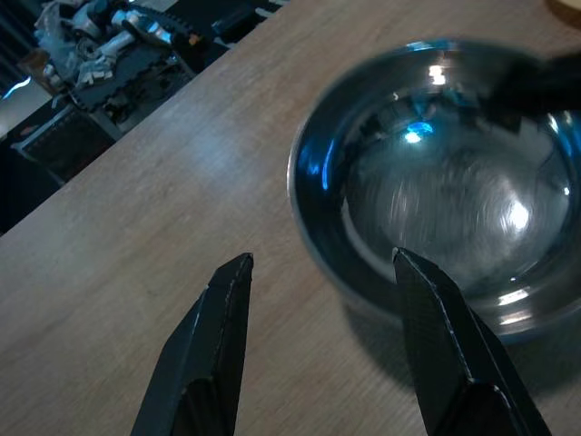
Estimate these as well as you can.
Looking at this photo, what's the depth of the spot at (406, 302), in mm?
97 millimeters
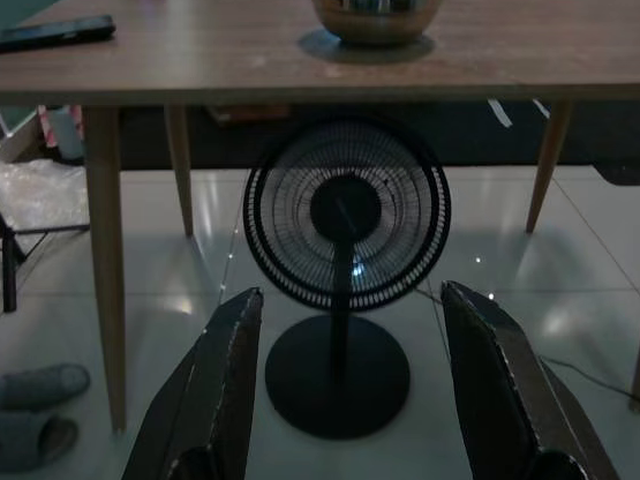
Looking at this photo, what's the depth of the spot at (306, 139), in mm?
740 millimeters
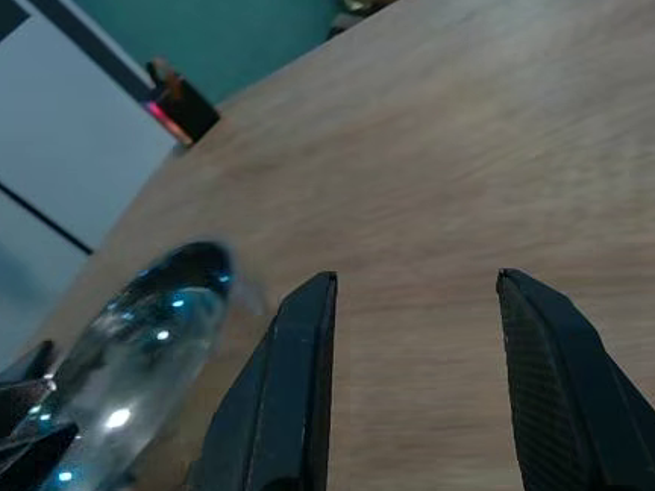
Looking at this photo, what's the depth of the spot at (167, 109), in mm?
784 millimeters
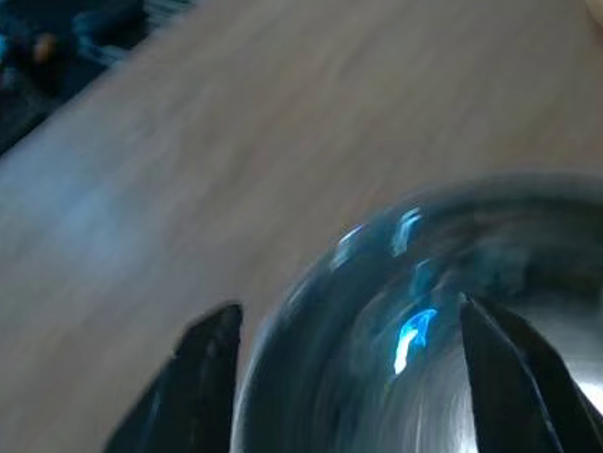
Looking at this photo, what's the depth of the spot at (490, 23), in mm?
351 millimeters
